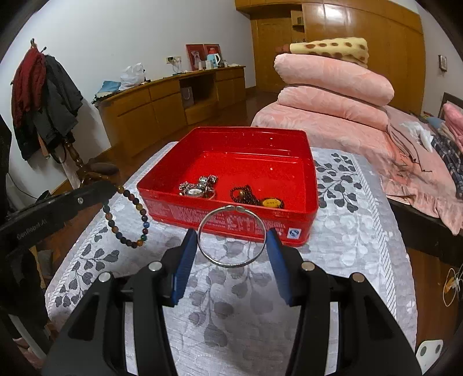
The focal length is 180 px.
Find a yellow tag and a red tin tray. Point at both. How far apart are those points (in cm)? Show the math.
Yellow tag: at (275, 201), depth ≈ 27.1 cm
Red tin tray: at (274, 161), depth ≈ 37.2 cm
Gap across the image ≈ 8.3 cm
Depth gap = 37.2 − 27.1 = 10.1 cm
Straight-line distance = √(gap across the image² + depth gap²) = √(8.3² + 10.1²) = 13.1 cm
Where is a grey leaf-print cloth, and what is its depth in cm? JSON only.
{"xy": [232, 324], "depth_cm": 14.8}
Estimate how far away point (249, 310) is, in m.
0.16
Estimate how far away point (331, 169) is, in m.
0.34
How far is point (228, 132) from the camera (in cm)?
38.0
